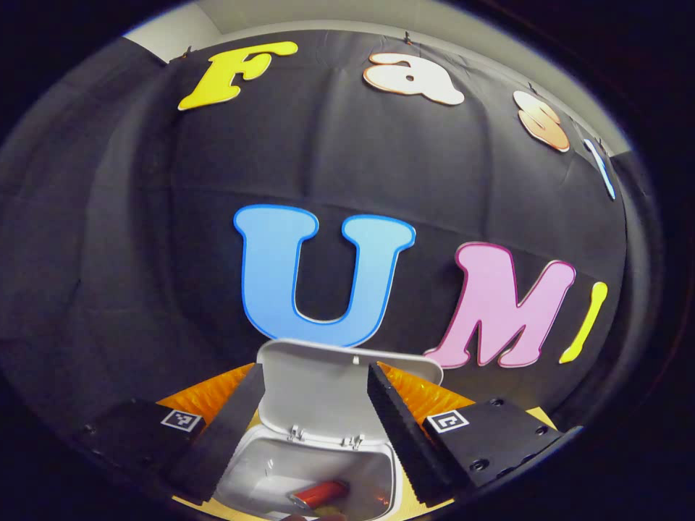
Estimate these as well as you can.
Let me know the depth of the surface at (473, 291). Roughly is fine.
41 cm
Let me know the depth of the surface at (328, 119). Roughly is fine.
39 cm
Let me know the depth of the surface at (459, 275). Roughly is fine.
41 cm
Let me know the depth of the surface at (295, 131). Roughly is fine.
39 cm
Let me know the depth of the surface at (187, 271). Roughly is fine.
43 cm
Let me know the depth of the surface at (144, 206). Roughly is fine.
39 cm
